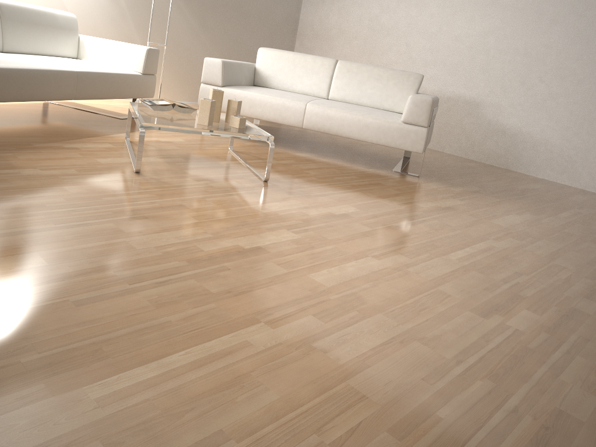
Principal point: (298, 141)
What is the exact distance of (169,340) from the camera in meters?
1.17

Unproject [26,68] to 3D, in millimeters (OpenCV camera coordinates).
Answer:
(-1507, -408, 2830)

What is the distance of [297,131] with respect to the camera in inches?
195

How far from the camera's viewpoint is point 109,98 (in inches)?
139

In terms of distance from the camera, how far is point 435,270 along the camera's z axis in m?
1.89

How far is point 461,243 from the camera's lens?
7.47 feet

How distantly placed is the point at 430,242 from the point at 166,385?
1.46 meters

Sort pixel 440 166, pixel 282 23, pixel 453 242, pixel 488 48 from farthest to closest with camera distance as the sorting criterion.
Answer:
pixel 282 23 → pixel 488 48 → pixel 440 166 → pixel 453 242

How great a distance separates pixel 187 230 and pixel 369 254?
2.25ft

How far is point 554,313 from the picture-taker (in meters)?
1.69

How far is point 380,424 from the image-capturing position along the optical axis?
39.6 inches

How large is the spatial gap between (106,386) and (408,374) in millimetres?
667

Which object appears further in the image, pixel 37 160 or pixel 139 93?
pixel 139 93

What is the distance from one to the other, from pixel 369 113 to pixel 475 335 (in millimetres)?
2337

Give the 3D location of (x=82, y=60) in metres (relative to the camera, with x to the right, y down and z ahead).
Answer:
(-1.60, -0.60, 3.79)

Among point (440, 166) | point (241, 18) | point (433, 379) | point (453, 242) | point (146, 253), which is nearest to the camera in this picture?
point (433, 379)

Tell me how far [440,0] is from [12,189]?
14.9 feet

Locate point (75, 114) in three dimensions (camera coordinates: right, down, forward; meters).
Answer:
(-1.65, -0.20, 3.78)

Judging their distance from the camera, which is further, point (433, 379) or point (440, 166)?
point (440, 166)

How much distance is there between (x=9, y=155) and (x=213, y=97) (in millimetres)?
1048

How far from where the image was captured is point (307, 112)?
3741 millimetres

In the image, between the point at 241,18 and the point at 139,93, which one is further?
the point at 241,18

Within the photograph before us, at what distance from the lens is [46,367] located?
100 centimetres
